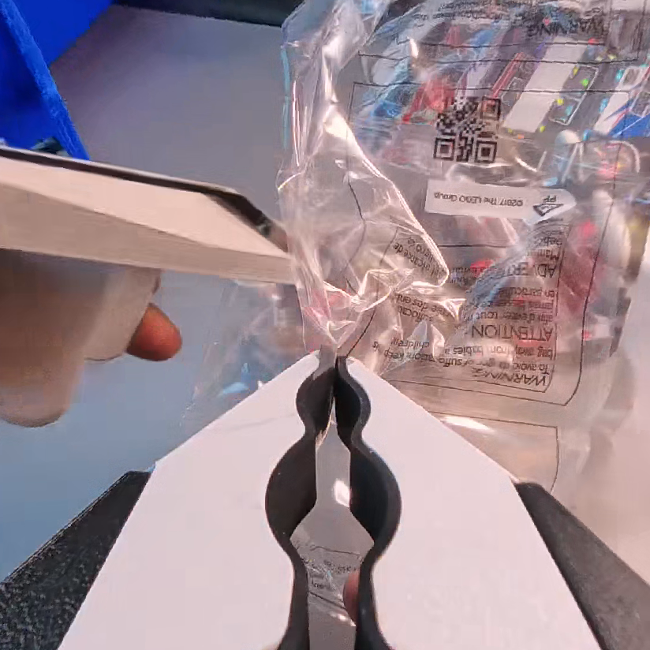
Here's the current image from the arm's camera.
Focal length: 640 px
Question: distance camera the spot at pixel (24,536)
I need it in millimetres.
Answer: 272 millimetres.

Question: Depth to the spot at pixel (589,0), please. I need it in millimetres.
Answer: 165 millimetres.

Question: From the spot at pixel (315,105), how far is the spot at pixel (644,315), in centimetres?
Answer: 9.8 centimetres.

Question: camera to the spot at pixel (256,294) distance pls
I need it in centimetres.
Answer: 33.3 centimetres.

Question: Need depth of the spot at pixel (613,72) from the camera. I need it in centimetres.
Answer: 15.7 centimetres.

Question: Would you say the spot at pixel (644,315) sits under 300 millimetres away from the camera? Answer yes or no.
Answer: Yes.

